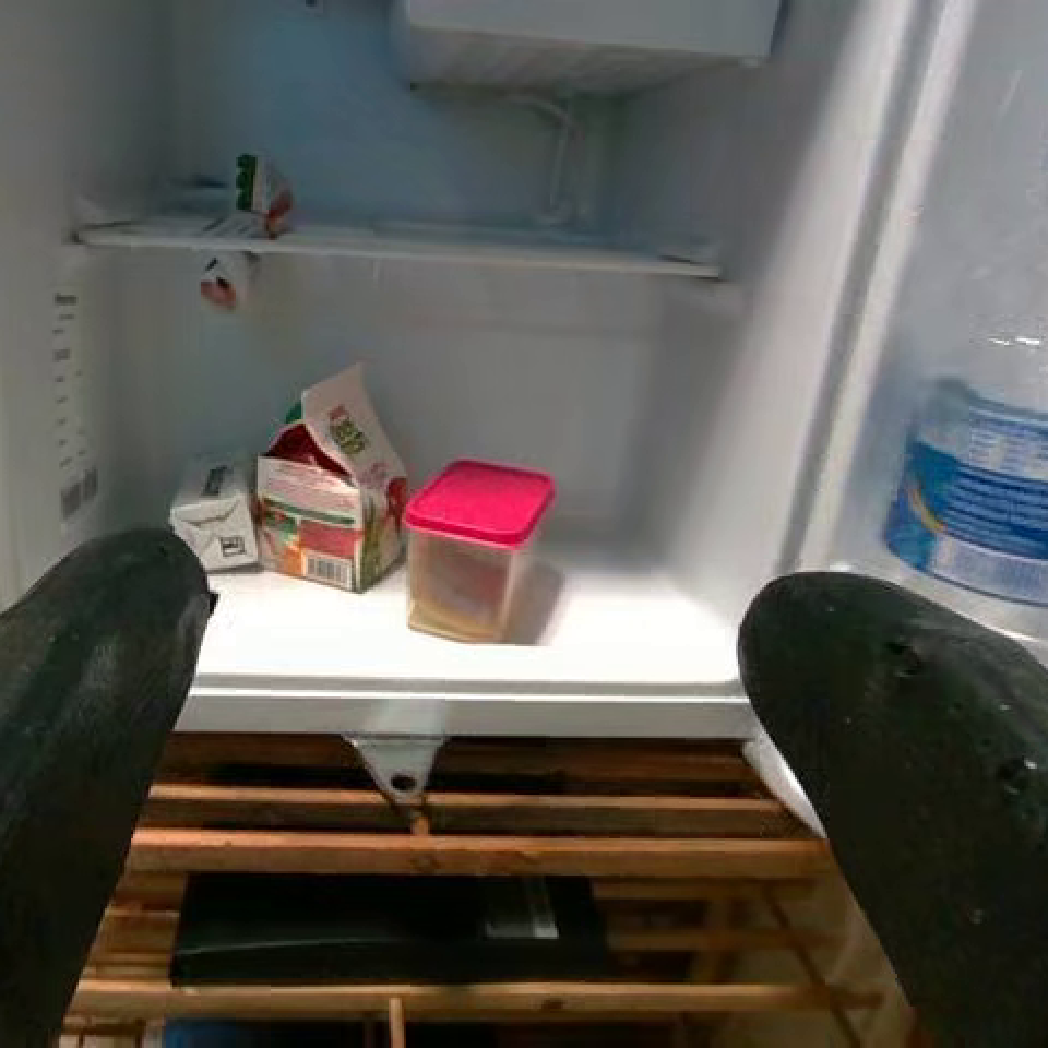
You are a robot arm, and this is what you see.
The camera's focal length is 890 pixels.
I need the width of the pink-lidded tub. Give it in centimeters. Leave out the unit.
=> 6.5
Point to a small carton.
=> (328, 509)
